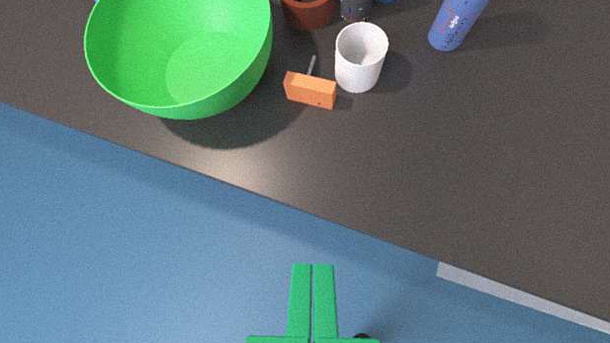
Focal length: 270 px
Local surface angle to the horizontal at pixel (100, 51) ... 82 degrees
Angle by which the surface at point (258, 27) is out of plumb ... 32 degrees
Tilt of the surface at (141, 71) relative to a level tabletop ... 55 degrees
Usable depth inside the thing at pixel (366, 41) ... 6.2 centimeters
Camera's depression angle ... 75 degrees
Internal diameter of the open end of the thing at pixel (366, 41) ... 6.9 centimeters
